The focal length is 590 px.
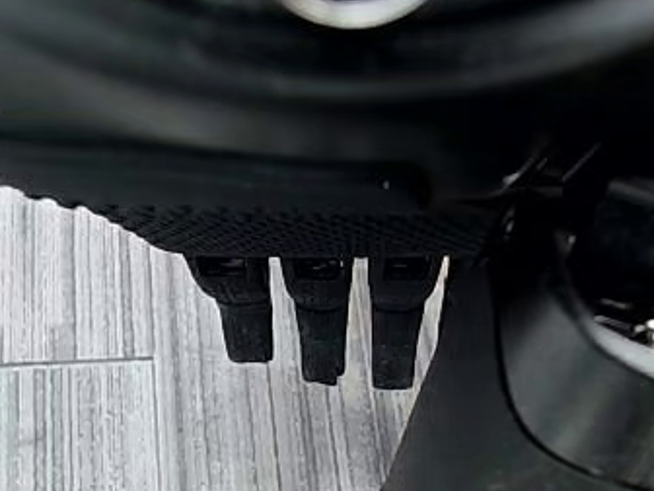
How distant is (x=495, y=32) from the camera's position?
0.164 ft

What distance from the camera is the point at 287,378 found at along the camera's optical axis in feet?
1.997

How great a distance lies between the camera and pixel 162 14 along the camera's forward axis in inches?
2.02

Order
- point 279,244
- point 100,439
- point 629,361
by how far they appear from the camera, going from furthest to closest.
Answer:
point 100,439
point 279,244
point 629,361

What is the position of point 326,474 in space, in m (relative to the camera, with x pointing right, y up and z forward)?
(-0.002, -0.228, 0.565)

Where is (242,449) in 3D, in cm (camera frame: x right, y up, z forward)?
(-8.5, -20.2, 57.1)

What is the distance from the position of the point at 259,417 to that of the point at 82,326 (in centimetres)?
20.2

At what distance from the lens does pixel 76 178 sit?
0.215 feet

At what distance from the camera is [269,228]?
3.14 inches

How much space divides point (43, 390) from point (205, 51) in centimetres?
61.3

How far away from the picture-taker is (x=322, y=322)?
6.27 inches

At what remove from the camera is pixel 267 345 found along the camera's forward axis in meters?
0.180

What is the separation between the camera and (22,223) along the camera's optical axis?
665 millimetres

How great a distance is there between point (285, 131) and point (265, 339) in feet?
0.420

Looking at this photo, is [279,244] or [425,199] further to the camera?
[279,244]

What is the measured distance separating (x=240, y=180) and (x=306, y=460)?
0.554m

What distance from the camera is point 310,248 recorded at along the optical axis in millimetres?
84

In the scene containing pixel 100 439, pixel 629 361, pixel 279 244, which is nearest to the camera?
pixel 629 361

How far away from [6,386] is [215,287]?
1.752 feet

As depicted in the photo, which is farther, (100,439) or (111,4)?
(100,439)

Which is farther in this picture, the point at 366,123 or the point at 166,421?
the point at 166,421

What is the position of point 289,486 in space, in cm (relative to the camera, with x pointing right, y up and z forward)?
(-3.9, -23.6, 55.7)
